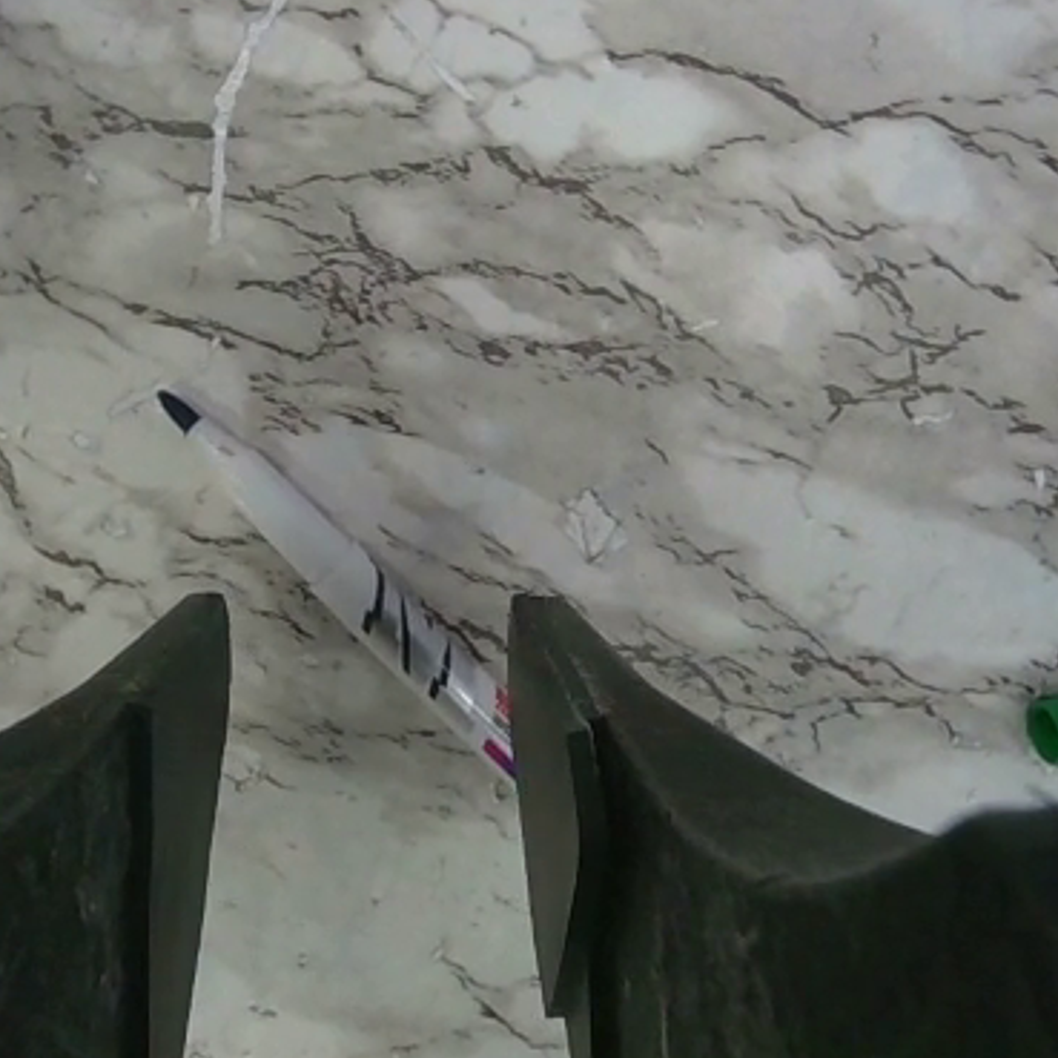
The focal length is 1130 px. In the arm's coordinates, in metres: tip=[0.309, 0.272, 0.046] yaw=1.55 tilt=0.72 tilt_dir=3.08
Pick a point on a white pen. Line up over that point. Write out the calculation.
White pen: at (348, 583)
Spot straight below the gripper: (368, 576)
Offset right in the picture ≈ -0.003 m
Offset up in the picture ≈ -0.001 m
Picture right, in the arm's axes = (cos(yaw), sin(yaw)) = (cos(1.55), sin(1.55)) = (0.021, 1.000)
Picture up, in the arm's axes = (-sin(yaw), cos(yaw)) = (-1.000, 0.021)
Move = offset right × picture right + offset up × picture up = -0.003 × (0.021, 1.000) + (-0.001) × (-1.000, 0.021) = (0.001, -0.003) m
Target = tip + move = (0.309, 0.272) + (0.001, -0.003) = (0.310, 0.269) m
Length of the move = √(0.001² + (-0.003)²) = 0.003 m
Lined up already (within 0.02 m)? 0.003 < 0.02, so yes
